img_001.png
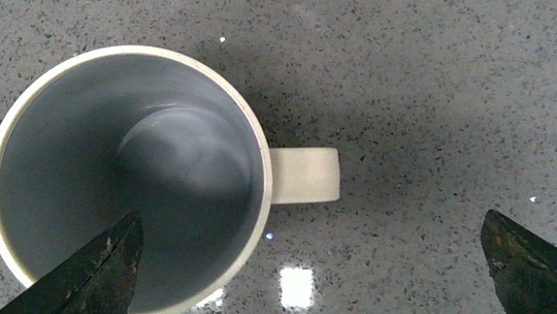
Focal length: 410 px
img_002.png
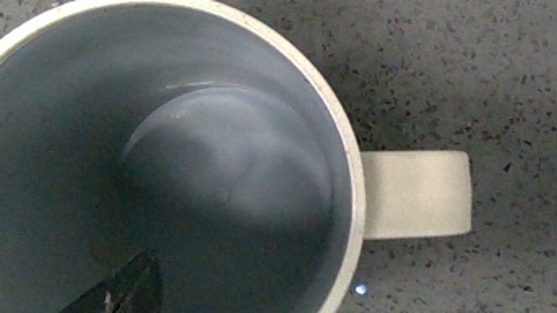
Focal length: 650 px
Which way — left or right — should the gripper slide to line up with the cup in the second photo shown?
left
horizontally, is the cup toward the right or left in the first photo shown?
left
